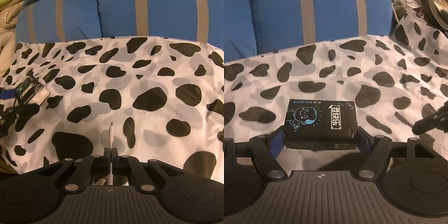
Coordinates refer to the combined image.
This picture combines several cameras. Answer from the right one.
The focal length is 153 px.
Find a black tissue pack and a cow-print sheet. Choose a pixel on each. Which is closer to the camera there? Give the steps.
Black tissue pack: at (321, 121), depth ≈ 13.8 cm
Cow-print sheet: at (342, 63), depth ≈ 49.3 cm
Compare the depths: 13.8 < 49.3
Closer to the camera: black tissue pack
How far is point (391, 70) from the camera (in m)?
0.47
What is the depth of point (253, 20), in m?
0.47
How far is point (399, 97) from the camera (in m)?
0.36
